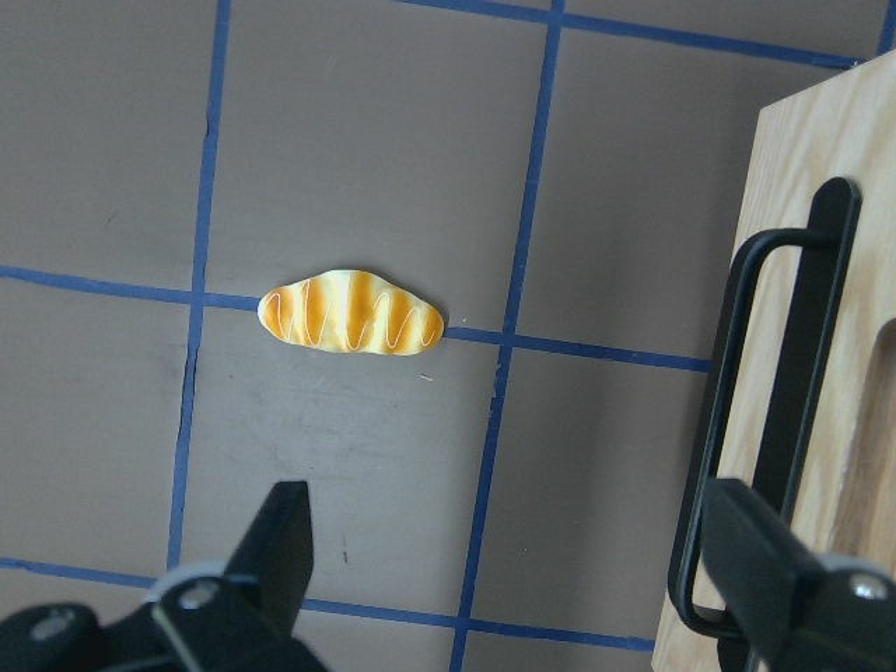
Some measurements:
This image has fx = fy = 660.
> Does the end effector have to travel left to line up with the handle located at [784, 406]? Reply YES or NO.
NO
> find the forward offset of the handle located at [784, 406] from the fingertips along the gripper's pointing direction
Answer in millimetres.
114 millimetres
